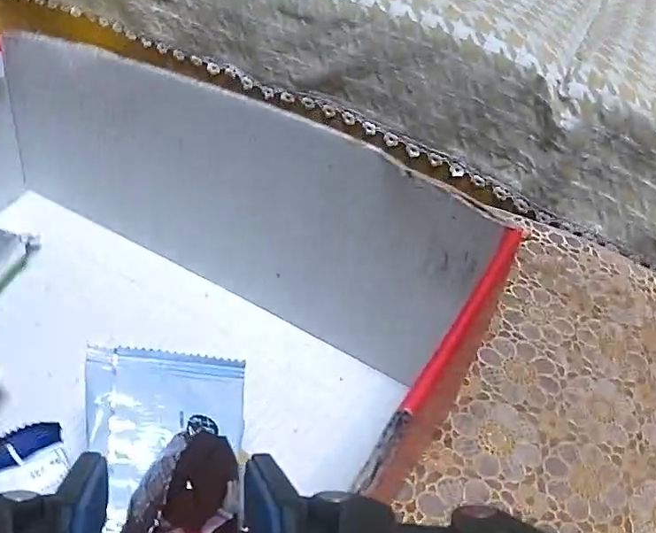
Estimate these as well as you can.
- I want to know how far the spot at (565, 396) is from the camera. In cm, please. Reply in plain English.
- The camera sees the spot at (565, 396) at a depth of 31.4 centimeters.
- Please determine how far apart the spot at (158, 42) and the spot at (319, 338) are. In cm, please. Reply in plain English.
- The vector from the spot at (158, 42) to the spot at (319, 338) has a length of 86.0 centimeters.
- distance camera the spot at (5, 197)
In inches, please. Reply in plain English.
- In this image, the depth of the spot at (5, 197) is roughly 14.0 inches.
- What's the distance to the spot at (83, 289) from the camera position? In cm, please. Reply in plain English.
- Looking through the camera, the spot at (83, 289) is about 32.1 centimeters away.
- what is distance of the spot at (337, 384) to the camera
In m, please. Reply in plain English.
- The depth of the spot at (337, 384) is 0.297 meters.
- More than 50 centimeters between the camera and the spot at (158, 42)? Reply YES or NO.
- YES.
